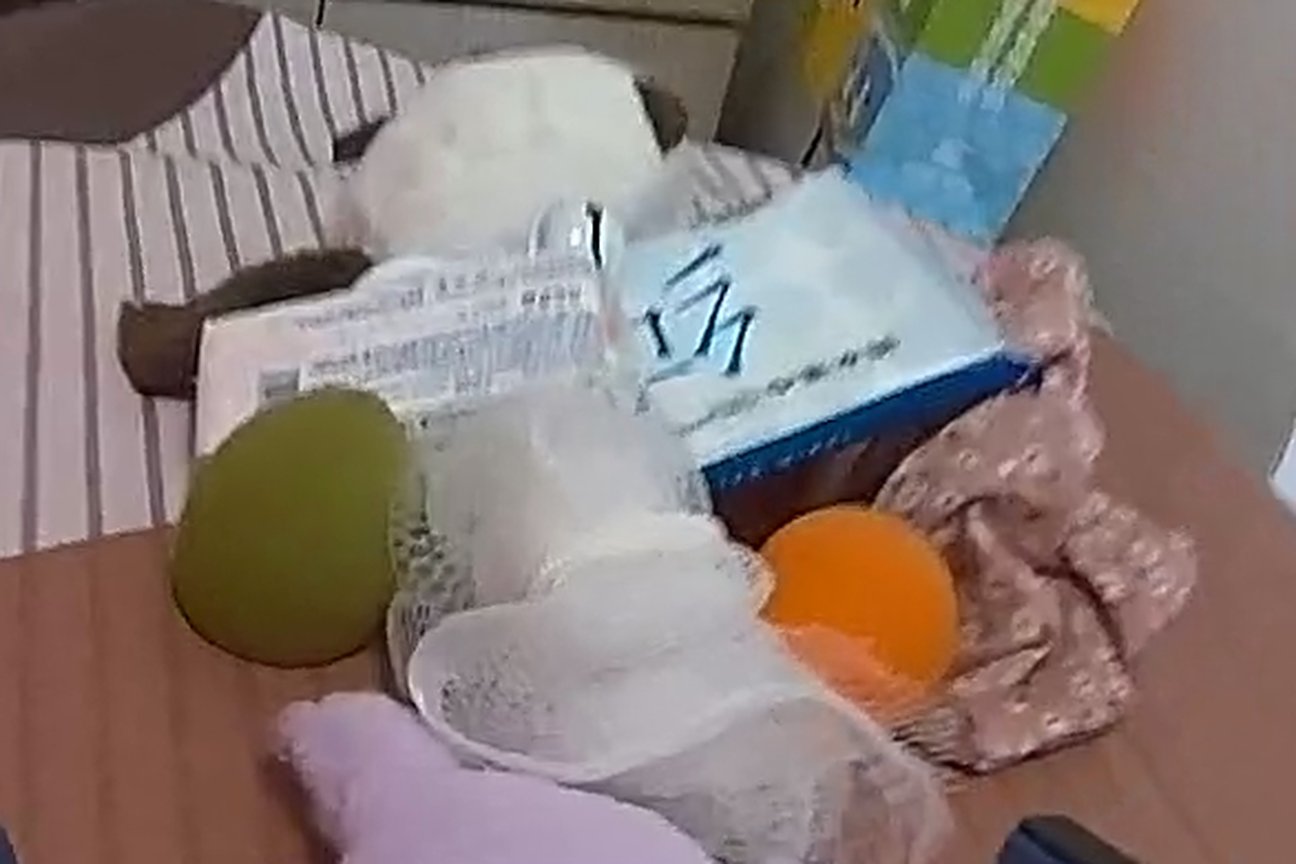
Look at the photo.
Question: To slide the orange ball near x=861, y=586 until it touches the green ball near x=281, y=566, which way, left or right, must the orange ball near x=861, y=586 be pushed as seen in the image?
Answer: Left.

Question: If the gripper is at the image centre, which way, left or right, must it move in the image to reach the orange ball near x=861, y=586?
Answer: Right.

